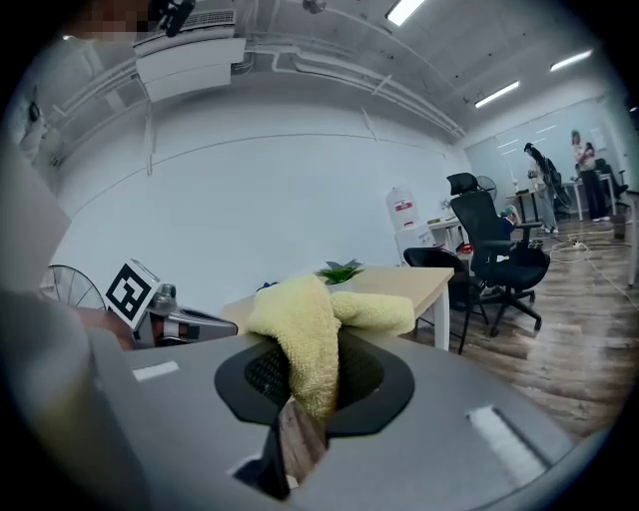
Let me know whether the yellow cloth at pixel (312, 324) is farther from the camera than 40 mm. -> yes
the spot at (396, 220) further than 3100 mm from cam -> no
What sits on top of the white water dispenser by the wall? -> a large water bottle
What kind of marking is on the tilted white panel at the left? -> a black-and-white square marker pattern
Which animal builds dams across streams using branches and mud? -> a beaver
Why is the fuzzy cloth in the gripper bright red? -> The cloth isn't red; it is pale yellow.
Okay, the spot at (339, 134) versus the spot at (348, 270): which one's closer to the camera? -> spot at (348, 270)
